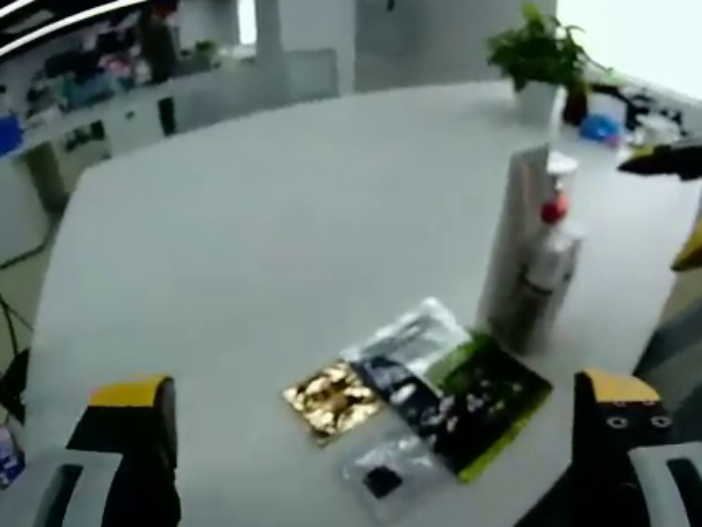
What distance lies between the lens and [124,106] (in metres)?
1.726

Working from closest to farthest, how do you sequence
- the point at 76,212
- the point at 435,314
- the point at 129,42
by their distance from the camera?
the point at 435,314 → the point at 76,212 → the point at 129,42

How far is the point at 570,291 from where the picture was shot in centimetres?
35.0

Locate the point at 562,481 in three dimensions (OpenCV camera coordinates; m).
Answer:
(0.156, 0.171, 0.192)

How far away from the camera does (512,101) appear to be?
1.130 metres

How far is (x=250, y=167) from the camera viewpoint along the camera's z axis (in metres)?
0.676

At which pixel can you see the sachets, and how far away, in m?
(420, 394), 0.273 m

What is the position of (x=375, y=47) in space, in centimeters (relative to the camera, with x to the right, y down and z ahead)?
(22.7, -205.1, 288.4)

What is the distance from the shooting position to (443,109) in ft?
3.283

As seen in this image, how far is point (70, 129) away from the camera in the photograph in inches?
61.62

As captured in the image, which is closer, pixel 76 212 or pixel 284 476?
pixel 284 476

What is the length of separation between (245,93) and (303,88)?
77.3cm

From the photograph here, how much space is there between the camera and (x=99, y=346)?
0.316 m

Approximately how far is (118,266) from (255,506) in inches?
15.40

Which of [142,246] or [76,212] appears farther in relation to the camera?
[76,212]

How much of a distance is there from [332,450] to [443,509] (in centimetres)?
9.5

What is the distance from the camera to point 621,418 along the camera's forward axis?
6.8 cm

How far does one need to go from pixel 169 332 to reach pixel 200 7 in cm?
494.9
